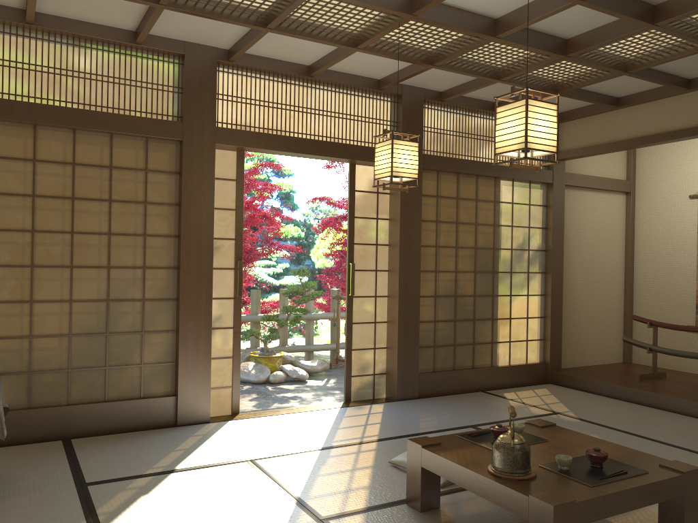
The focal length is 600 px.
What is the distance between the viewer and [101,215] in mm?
4494

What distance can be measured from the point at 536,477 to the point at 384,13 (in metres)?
2.98

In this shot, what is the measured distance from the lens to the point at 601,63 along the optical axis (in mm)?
4809

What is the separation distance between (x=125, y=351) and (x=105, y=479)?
1242mm

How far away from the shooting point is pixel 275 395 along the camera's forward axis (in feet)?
20.6

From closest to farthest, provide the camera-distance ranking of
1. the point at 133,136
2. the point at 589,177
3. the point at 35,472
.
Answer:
the point at 35,472 < the point at 133,136 < the point at 589,177

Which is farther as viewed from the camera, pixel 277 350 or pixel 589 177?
pixel 277 350

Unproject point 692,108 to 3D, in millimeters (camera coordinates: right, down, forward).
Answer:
(3087, -1376, 5437)

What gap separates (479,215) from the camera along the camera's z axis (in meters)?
6.31

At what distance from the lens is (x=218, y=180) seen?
5.04 metres

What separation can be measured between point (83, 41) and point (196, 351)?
246cm

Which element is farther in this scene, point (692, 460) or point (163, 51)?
point (163, 51)

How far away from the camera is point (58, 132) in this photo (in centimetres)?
435

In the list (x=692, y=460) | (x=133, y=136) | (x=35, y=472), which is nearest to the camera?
(x=35, y=472)

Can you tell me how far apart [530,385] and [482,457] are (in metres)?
3.87

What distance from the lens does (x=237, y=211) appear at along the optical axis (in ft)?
16.8

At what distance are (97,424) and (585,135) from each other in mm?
5435

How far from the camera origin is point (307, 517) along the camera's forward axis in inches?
120

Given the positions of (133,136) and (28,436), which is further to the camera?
(133,136)

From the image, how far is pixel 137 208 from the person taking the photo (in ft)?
15.2

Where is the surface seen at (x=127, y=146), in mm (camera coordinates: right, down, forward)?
(-1677, -876, 4582)

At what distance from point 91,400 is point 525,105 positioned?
363cm

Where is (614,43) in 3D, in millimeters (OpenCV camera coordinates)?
(2011, -1650, 4579)
